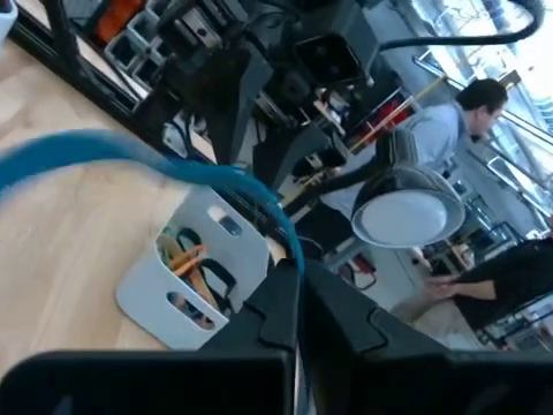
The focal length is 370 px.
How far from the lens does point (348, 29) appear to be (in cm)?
25.9

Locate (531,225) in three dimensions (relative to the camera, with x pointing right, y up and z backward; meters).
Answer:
(3.211, -0.225, -4.801)

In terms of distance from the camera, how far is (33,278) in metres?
0.313

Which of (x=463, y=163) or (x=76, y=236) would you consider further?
(x=463, y=163)

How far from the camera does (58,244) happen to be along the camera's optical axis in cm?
35.3

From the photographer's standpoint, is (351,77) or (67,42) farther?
(67,42)

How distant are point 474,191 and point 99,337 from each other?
5.514 metres

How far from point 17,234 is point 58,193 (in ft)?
0.259

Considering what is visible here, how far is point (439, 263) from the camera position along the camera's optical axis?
5.799 metres

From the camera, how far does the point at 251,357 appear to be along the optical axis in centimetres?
3.5

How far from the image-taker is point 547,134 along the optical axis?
170.12 inches

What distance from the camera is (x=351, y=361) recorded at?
6.1 cm

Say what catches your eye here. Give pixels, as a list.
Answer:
- pale bin (191, 274)

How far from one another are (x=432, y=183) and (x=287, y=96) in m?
0.216

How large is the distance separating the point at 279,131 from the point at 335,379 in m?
0.253

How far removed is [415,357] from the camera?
0.042 m

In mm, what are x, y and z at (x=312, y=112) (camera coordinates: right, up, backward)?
(30, 80, -314)
